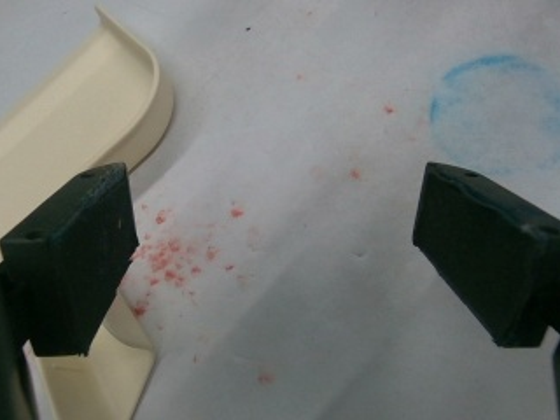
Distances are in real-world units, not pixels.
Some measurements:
* **distance between point (490,39) and point (392,195):** 0.073 m
* **shallower of the dustpan seen at (16,184) and point (392,195):** Point (392,195)
* **camera range to point (266,244):** 0.136 m
* **point-to-point distance the dustpan seen at (16,184)–point (266,244):** 0.135 m
